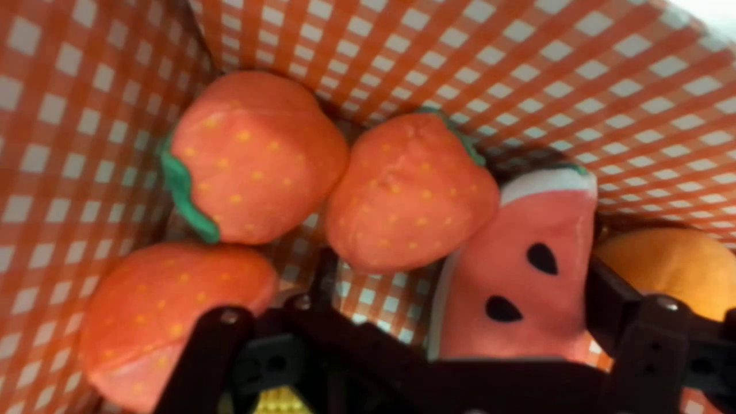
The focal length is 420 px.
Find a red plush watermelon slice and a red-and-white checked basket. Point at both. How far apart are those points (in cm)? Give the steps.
Red plush watermelon slice: at (512, 269), depth ≈ 13.7 cm
Red-and-white checked basket: at (574, 87), depth ≈ 11.0 cm
Offset across the image ≈ 5.2 cm
Depth offset = 13.7 - 11.0 = 2.7 cm
Distance = √(offset across the image² + depth offset²) = √(5.2² + 2.7²) = 5.9 cm
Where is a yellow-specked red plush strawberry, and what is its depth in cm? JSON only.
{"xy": [411, 193], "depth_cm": 13.1}
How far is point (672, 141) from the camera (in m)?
0.117
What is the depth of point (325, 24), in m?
0.118
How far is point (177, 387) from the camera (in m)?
0.086
